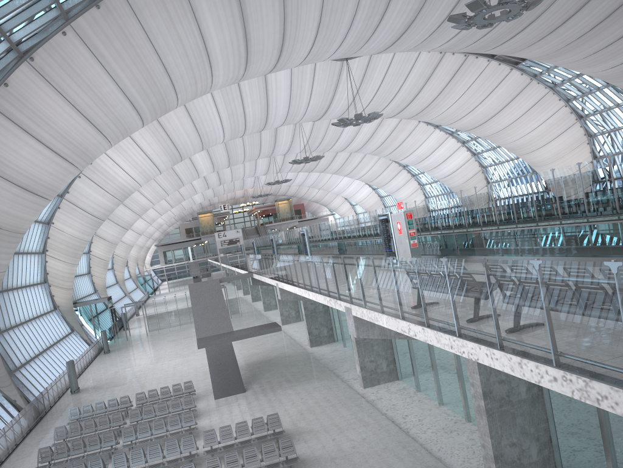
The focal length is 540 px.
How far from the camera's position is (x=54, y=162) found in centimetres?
2518

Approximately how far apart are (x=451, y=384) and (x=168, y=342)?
29.9m

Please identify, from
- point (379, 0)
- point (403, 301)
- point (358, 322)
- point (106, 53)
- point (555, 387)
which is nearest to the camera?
point (555, 387)

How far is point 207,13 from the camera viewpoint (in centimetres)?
2360

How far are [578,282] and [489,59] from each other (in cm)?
4415

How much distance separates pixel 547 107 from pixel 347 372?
3557cm

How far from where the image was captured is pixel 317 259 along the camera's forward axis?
46.3 feet

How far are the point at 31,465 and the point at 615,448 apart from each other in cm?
1937

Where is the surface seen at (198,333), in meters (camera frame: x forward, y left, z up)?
(24.43, 5.14, -4.48)

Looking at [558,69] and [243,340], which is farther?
[558,69]

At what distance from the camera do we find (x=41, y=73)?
70.6ft

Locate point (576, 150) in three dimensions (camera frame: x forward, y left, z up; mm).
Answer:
(51509, -25295, 7986)

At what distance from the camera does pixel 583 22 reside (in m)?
31.7

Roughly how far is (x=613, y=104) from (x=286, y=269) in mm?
38659

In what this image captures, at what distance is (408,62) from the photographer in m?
43.7

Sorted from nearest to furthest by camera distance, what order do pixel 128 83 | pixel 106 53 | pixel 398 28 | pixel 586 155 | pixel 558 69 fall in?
pixel 106 53 < pixel 128 83 < pixel 398 28 < pixel 558 69 < pixel 586 155

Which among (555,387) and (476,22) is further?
(476,22)

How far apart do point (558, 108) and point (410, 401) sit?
127 feet

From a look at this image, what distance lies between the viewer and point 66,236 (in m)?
41.6

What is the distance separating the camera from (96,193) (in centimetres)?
4141

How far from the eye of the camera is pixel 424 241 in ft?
61.3

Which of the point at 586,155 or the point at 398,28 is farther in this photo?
the point at 586,155

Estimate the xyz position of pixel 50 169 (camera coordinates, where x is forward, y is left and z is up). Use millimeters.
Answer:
(25331, 12240, 3042)
